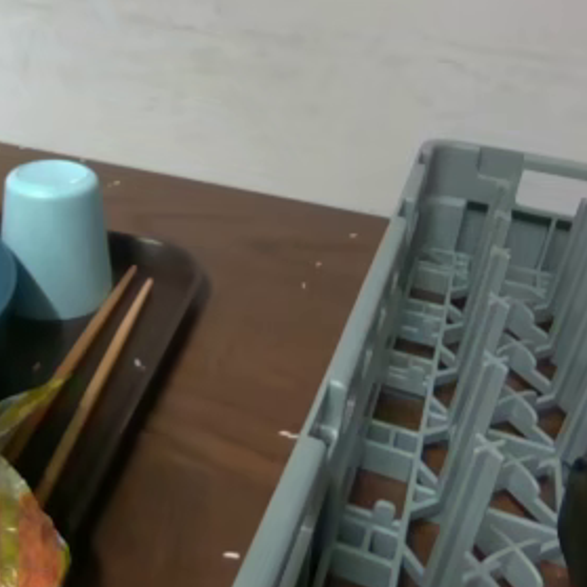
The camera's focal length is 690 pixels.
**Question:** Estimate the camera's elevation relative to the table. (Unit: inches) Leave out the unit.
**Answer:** 9.8

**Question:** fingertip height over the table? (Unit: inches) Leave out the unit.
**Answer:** 6.8

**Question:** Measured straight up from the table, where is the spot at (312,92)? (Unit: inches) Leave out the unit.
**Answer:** 3.9

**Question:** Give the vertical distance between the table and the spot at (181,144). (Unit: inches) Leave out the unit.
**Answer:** 1.2

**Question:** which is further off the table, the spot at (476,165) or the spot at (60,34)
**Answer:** spot at (60,34)

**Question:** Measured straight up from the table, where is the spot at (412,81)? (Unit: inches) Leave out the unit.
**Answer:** 4.8

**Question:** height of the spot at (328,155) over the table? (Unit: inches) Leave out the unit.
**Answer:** 1.8

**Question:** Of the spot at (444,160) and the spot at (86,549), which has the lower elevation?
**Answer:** spot at (86,549)

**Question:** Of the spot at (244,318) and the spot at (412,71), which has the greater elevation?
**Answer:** spot at (412,71)

